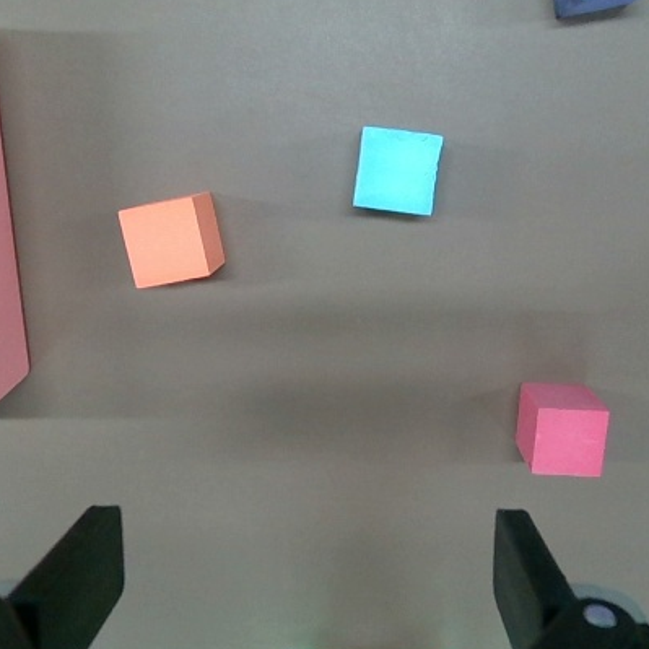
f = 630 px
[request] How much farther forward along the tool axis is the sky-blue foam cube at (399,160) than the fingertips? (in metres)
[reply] 0.321 m ahead.
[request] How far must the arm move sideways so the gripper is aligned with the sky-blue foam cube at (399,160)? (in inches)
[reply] My estimate is 1.8 in to the right.
